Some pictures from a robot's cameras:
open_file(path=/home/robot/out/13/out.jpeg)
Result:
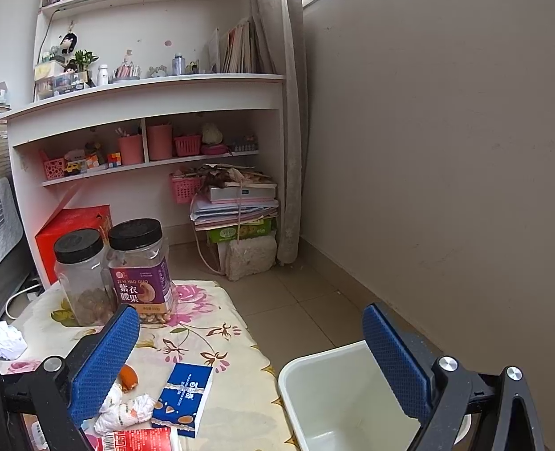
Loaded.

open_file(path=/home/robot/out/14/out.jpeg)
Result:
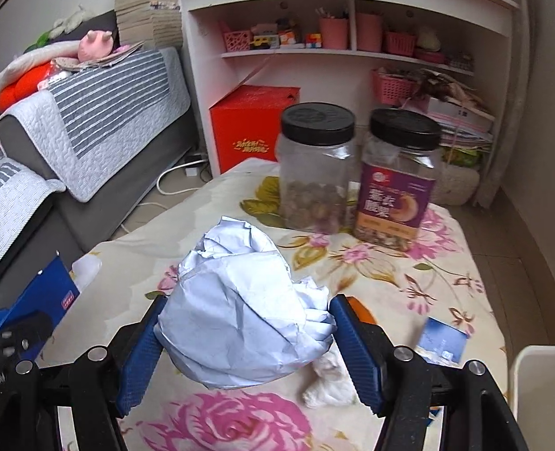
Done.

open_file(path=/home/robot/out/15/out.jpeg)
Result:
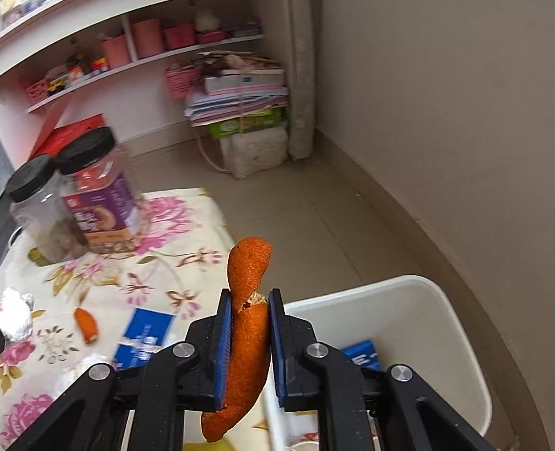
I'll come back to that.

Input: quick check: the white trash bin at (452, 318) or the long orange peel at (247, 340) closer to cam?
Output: The long orange peel.
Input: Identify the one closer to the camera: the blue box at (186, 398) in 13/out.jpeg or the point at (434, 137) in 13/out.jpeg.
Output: The blue box at (186, 398) in 13/out.jpeg.
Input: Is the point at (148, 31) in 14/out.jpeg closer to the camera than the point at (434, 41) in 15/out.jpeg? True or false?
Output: False.
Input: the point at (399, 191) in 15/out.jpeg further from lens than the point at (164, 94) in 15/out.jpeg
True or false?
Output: False.
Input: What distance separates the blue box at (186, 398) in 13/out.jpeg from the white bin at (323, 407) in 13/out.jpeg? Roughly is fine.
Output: 0.26 m.
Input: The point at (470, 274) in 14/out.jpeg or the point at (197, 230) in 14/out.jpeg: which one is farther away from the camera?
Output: The point at (197, 230) in 14/out.jpeg.
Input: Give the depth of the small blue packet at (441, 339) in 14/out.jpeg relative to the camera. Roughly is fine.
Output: 0.23 m.
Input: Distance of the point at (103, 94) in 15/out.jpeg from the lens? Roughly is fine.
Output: 0.89 m.
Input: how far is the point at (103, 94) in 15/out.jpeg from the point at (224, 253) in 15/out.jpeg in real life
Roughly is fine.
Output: 1.03 m.
